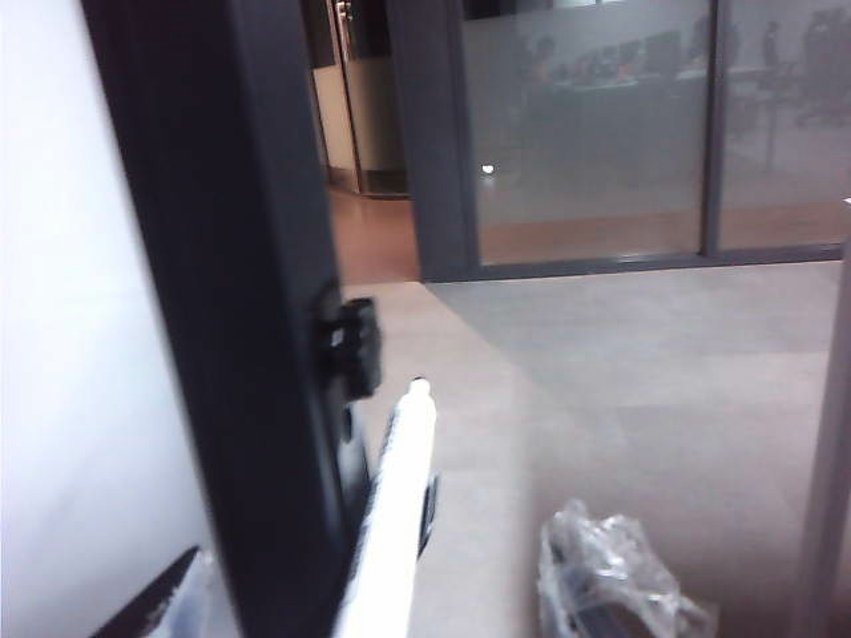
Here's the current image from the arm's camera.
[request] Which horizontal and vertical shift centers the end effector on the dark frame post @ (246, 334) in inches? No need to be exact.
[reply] left by 1 inch, up by 1 inch
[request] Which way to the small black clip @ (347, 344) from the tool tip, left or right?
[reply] left
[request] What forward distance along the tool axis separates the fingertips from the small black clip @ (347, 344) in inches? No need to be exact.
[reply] 2 inches
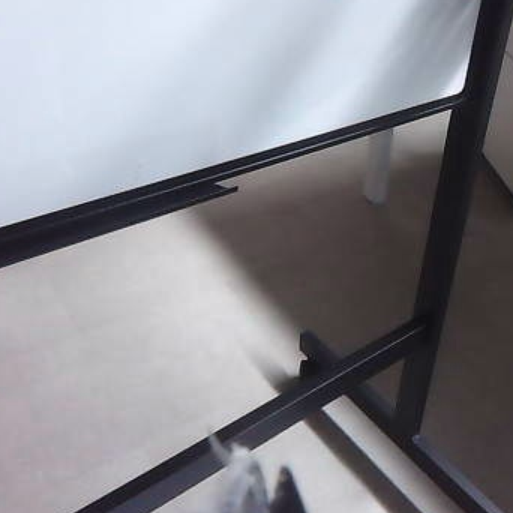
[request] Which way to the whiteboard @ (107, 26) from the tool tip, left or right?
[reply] left
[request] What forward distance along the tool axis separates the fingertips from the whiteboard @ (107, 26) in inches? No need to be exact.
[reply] 15 inches
